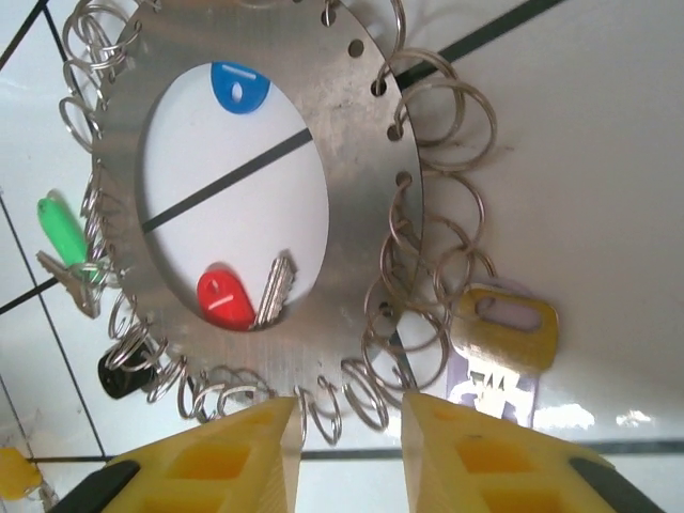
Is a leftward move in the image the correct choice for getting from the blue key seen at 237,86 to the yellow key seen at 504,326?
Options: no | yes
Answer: no
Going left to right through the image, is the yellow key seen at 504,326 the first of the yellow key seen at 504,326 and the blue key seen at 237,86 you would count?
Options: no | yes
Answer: no
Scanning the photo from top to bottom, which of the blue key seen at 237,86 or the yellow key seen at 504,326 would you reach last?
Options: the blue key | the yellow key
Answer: the yellow key
